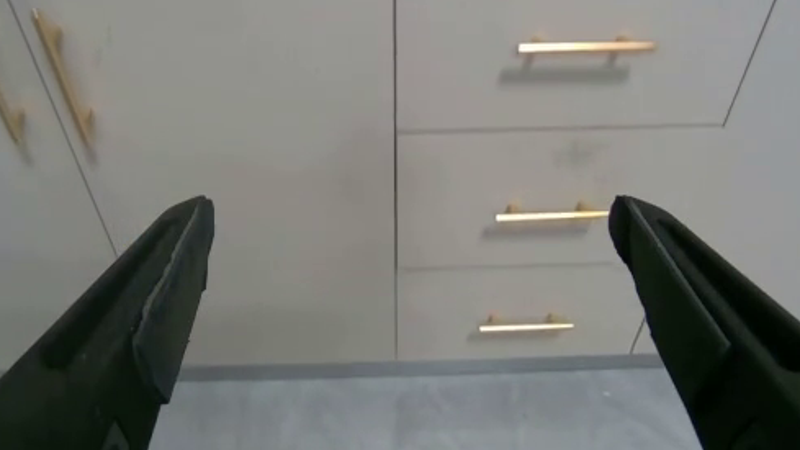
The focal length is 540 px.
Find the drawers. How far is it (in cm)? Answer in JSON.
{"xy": [573, 110], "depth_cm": 60.2}
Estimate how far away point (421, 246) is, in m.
0.71
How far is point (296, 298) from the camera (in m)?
0.78
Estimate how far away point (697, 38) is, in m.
0.56
